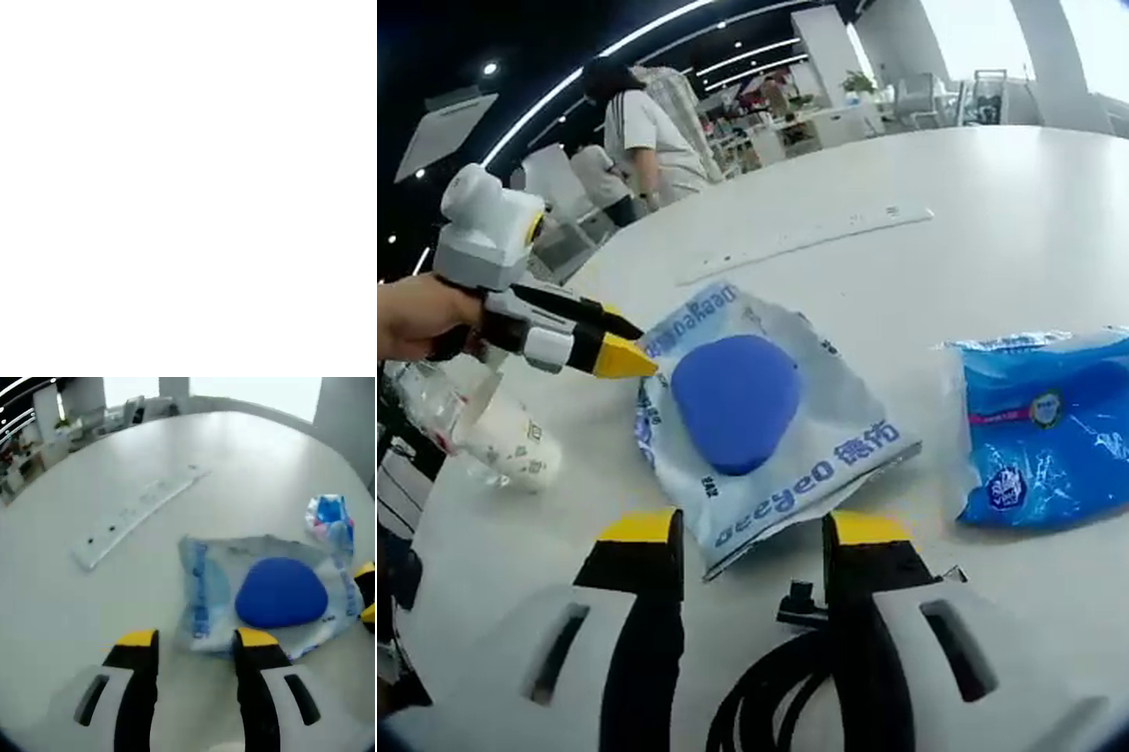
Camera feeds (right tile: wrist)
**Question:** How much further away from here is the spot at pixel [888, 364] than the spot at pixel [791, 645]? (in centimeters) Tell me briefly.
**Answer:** Around 8.8 centimeters deeper.

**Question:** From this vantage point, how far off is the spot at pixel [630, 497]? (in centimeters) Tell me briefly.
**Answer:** 18.4 centimeters.

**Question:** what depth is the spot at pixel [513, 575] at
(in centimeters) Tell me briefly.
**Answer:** 16.6 centimeters or so.

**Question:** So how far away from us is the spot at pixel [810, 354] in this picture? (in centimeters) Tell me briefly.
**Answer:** Maybe 18.8 centimeters.

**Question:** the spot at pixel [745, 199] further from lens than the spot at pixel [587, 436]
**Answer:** yes

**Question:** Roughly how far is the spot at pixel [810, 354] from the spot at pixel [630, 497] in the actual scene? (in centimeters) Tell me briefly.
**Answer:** Around 13.8 centimeters.

